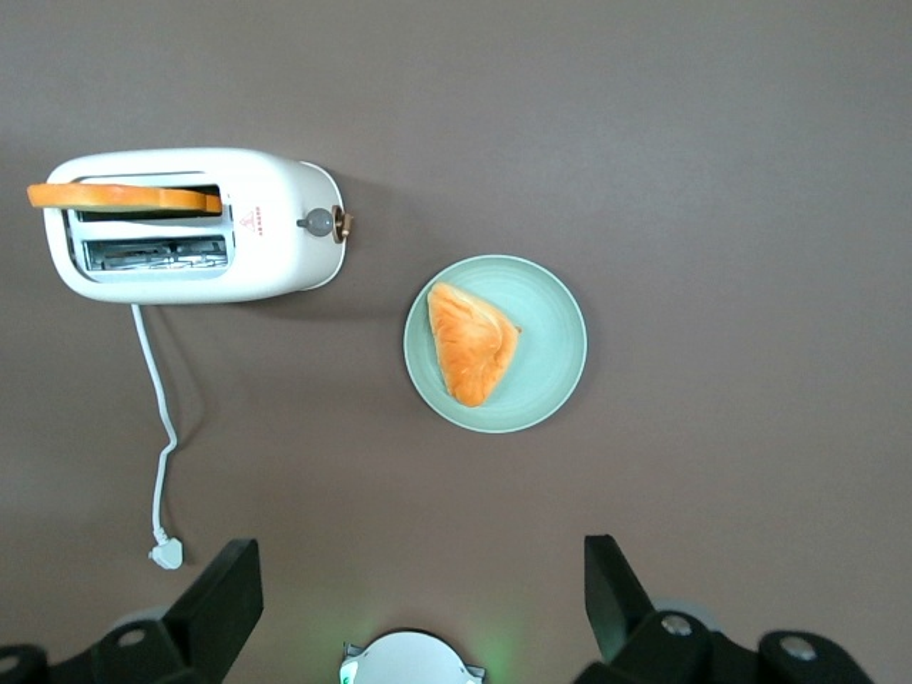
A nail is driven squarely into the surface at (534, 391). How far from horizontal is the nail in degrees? 82
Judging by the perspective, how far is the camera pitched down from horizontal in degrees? 78
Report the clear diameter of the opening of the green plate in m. 0.184
